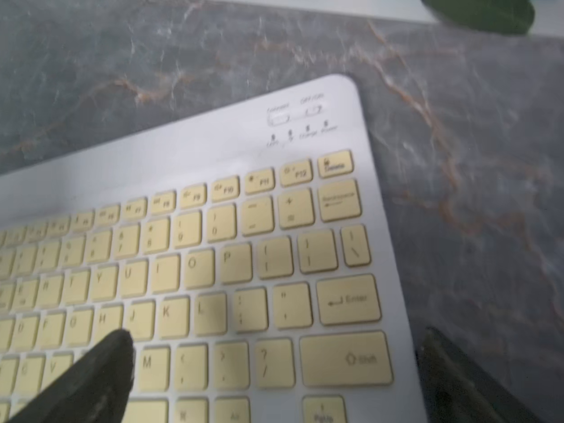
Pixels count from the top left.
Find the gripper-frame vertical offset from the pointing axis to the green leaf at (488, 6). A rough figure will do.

Up 0.09 m

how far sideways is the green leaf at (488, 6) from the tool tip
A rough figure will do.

Right 0.11 m

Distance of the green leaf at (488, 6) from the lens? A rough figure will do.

0.15 m

